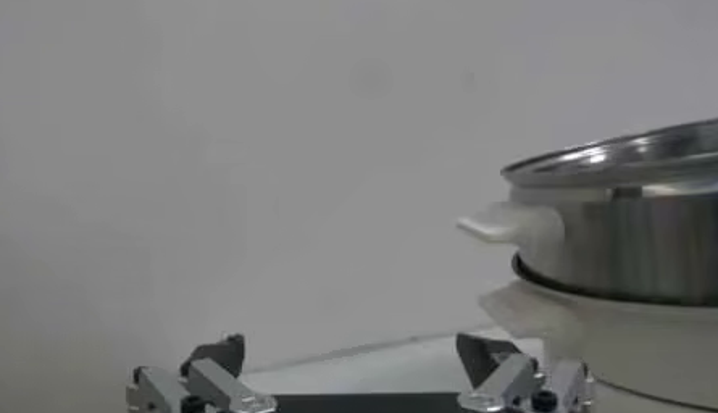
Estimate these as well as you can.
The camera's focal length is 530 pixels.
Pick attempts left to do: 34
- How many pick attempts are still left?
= 34 pick attempts
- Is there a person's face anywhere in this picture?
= No, there isn't.
- If I'm looking through this camera, how far away is the spot at pixel (62, 404) (m)? Digits only.
= 0.706
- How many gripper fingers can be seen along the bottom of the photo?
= There are two gripper fingers.
- Judge whether the spot at pixel (434, 144) lies more than 1 m away from the camera. True or false?
= false
- Guess how far the steamer near (707, 242) is from the lens. [m] Digits only.
= 0.255
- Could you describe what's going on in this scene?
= A stacked pot or steamer with a metal upper tier and a cream lower part stands at the right, partly cut off by the edge of the photo. Two gripper fingers with dark tips reach in from the bottom, in front of a pale surface. Behind everything is a plain grey wall.
- How far does the camera sit from the spot at pixel (612, 95) (m)? Digits only.
= 0.682
